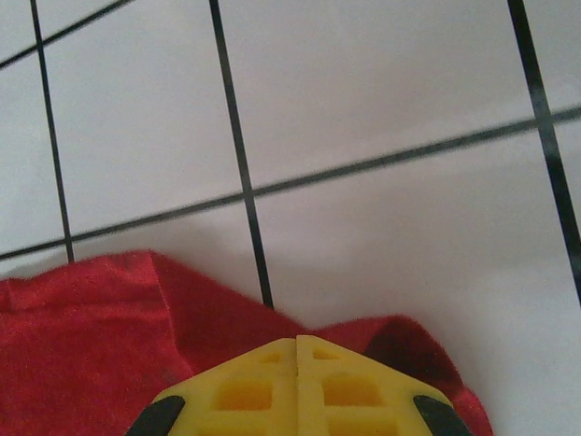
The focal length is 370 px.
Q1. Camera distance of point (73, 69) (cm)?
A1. 17.6 cm

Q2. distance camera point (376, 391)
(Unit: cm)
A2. 6.7 cm

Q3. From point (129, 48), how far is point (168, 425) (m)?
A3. 0.162 m

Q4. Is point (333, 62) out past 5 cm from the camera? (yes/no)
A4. yes

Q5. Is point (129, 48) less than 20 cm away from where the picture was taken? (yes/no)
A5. yes

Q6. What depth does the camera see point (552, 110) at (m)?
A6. 0.108 m

